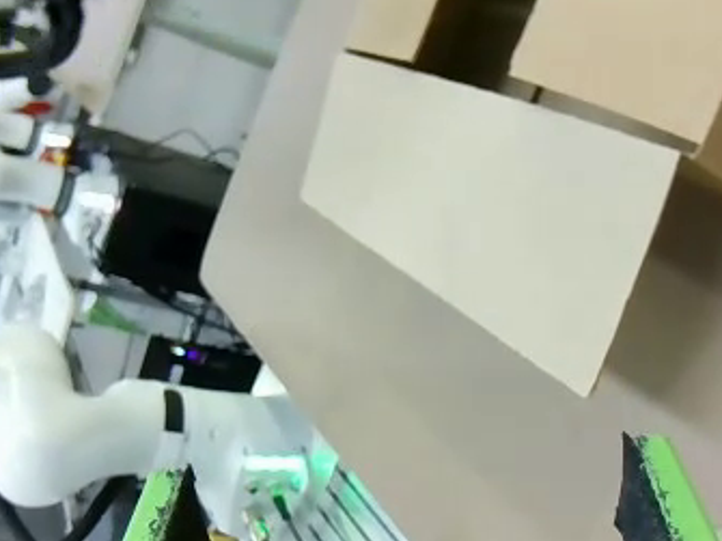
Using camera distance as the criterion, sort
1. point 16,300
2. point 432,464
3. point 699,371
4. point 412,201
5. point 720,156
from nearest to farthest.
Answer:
point 720,156 → point 699,371 → point 412,201 → point 432,464 → point 16,300

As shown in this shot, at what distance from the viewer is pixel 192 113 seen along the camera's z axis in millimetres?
3606

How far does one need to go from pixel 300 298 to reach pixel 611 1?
0.48 meters

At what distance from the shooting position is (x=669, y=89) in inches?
13.05

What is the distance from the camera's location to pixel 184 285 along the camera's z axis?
2002 mm

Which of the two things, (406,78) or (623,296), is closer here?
(623,296)

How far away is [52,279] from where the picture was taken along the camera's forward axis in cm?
197.3

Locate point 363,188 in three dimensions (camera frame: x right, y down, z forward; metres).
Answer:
(0.001, -0.056, 0.537)

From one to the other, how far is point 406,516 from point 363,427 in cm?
9.4

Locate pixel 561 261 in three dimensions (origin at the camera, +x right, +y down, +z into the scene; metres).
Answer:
(0.097, -0.004, 0.374)

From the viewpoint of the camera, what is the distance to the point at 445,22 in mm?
605

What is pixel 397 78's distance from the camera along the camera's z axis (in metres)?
0.52

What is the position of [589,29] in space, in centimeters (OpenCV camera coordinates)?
(11.4, -12.2, 37.1)

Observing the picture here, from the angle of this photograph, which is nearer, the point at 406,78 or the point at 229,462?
the point at 406,78

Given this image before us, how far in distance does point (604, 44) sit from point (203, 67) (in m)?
3.48

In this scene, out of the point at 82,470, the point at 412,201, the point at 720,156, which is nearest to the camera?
the point at 720,156

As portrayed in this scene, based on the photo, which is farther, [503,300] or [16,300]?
[16,300]

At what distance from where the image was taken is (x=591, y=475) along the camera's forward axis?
448 millimetres

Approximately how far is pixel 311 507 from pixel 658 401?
55.8 centimetres

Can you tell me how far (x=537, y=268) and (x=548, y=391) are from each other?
137mm

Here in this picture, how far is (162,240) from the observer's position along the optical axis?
1926mm

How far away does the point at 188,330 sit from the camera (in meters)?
2.50

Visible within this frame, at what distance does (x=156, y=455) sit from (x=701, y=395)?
2.040 feet
